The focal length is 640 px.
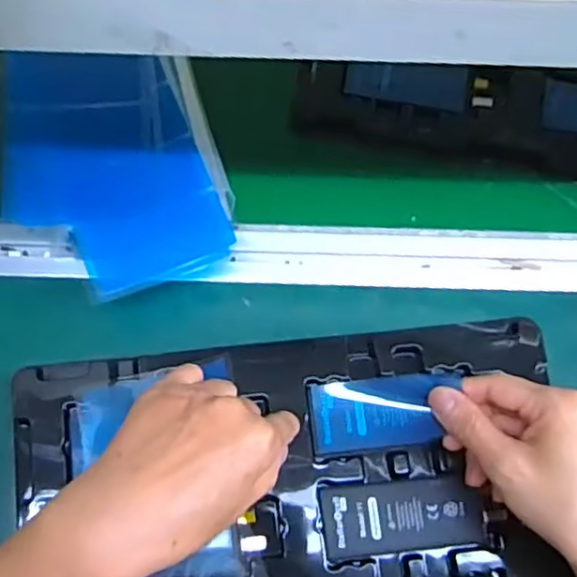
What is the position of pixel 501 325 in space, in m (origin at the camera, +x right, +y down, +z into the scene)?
(0.137, 0.026, 0.424)

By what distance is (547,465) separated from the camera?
0.325 meters

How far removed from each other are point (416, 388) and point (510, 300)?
0.122 meters

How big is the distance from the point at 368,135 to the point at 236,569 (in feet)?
1.066

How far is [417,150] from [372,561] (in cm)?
29.9

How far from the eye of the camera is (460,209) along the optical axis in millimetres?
504

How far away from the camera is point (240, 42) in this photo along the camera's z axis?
0.301 m

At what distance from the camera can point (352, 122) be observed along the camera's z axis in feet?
1.650

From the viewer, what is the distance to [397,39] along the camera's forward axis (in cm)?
30.1

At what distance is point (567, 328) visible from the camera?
0.468 m

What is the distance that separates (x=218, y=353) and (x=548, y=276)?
24.9cm

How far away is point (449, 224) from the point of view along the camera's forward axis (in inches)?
19.89

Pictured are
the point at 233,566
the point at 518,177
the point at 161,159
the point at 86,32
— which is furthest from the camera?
the point at 518,177

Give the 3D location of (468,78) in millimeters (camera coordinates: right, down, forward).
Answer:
(135, -154, 524)

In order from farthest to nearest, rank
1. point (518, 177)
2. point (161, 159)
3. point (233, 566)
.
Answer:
point (518, 177), point (161, 159), point (233, 566)

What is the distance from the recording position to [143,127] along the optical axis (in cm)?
44.9

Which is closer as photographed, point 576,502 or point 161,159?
point 576,502

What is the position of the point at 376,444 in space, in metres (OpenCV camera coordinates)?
(0.054, 0.097, 0.388)

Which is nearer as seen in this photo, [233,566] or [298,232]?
[233,566]

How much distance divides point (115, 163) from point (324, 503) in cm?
26.0

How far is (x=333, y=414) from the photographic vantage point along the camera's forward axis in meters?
0.393

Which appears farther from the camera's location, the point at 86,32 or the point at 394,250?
the point at 394,250

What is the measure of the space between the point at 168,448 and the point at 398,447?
0.164 m
